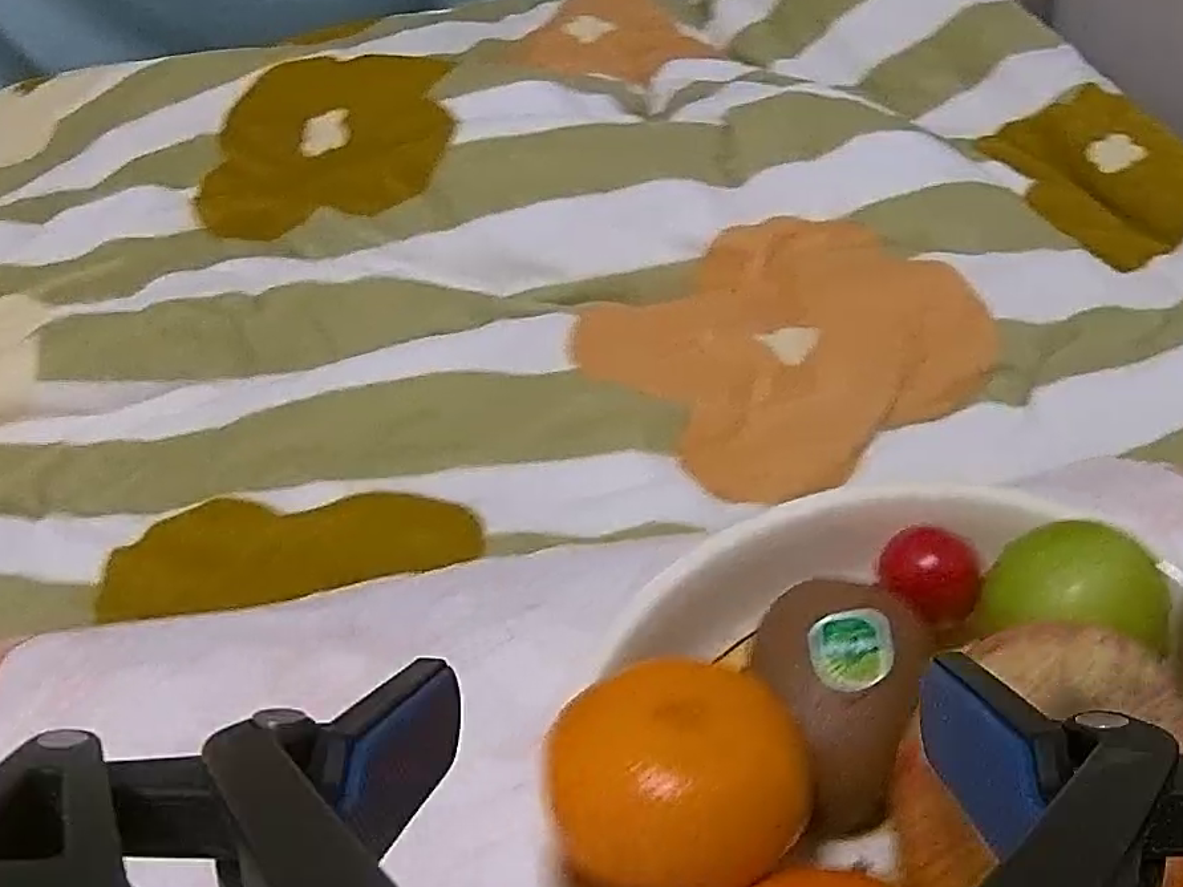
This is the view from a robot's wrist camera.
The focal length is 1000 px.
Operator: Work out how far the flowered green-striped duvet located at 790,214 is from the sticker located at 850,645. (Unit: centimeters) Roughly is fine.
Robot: 55 centimeters
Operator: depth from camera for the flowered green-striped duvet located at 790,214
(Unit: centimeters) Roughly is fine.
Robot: 74 centimeters
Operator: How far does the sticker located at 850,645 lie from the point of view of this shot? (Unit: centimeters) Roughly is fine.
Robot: 24 centimeters
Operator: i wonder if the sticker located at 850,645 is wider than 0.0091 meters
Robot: yes
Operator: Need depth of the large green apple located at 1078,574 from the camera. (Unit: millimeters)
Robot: 237 millimeters
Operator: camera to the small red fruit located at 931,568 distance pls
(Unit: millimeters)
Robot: 264 millimeters
